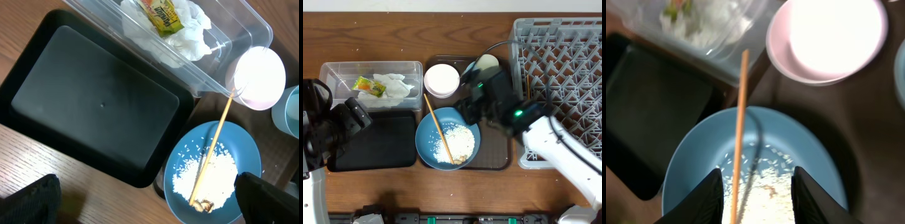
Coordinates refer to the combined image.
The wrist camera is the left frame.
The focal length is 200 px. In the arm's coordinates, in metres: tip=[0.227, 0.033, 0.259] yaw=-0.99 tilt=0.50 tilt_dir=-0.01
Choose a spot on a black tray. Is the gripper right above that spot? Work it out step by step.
Black tray: at (95, 102)
Where the gripper would land: (100, 123)
Error right in the picture ~ -0.009 m
Error up in the picture ~ 0.037 m
Picture right, in the arm's axes = (cos(yaw), sin(yaw)) = (cos(-0.99), sin(-0.99)) = (0.549, -0.836)
Picture up, in the arm's axes = (-sin(yaw), cos(yaw)) = (0.836, 0.549)
Move = error right * picture right + error up * picture up = -0.009 * (0.549, -0.836) + 0.037 * (0.836, 0.549) = (0.026, 0.028) m
Goal = tip + move = (0.227, 0.033) + (0.026, 0.028) = (0.253, 0.061) m
Length of the move = sqrt(0.026**2 + 0.028**2) = 0.038 m
Lined up (within 0.02 m)? 0.038 >= 0.02, so no
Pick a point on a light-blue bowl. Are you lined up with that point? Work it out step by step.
Light-blue bowl: at (281, 114)
Where the gripper would land: (100, 123)
Error right in the picture ~ 0.365 m
Error up in the picture ~ 0.017 m
Picture right, in the arm's axes = (cos(yaw), sin(yaw)) = (cos(-0.99), sin(-0.99)) = (0.549, -0.836)
Picture up, in the arm's axes = (-sin(yaw), cos(yaw)) = (0.836, 0.549)
Move = error right * picture right + error up * picture up = 0.365 * (0.549, -0.836) + 0.017 * (0.836, 0.549) = (0.215, -0.296) m
Goal = tip + move = (0.227, 0.033) + (0.215, -0.296) = (0.442, -0.263) m
Length of the move = sqrt(0.215**2 + (-0.296)**2) = 0.366 m
Lined up (within 0.02 m)? 0.366 >= 0.02, so no
